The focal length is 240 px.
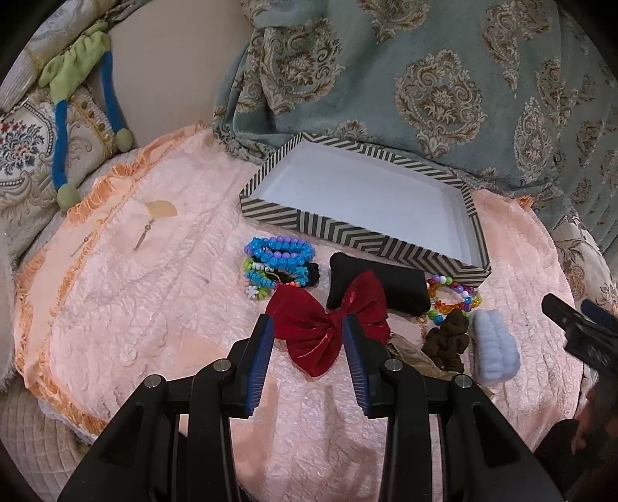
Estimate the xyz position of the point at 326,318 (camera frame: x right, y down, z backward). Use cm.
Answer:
(1.4, 4.9, -19.0)

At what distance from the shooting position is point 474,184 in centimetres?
38.1

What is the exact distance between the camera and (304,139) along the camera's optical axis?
1.351 ft

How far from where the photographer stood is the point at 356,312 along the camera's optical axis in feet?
0.64

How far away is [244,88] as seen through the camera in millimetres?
361

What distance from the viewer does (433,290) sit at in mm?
245

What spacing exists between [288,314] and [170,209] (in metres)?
0.26

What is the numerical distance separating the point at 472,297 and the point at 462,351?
96 mm

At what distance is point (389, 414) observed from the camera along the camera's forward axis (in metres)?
0.06

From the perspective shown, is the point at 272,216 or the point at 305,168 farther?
the point at 305,168

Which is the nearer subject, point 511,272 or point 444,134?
point 511,272

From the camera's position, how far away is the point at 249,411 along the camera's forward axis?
6.3 cm

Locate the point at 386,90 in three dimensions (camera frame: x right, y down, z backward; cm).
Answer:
(15.1, -32.9, -36.0)

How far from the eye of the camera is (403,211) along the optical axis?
33.4 cm

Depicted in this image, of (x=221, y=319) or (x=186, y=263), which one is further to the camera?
(x=186, y=263)

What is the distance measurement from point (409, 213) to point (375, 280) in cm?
18.0

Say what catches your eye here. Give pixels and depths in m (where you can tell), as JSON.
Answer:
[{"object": "peach quilt", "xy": [155, 301], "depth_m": 0.202}, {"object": "multicolour bead bracelet", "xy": [456, 297]}, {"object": "brown scrunchie", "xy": [446, 340], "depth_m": 0.188}, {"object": "teal patterned blanket", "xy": [444, 85], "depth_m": 0.330}, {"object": "black cushion", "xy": [402, 290], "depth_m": 0.218}, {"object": "red bow", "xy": [328, 324], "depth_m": 0.189}]

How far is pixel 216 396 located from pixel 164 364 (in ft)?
0.50
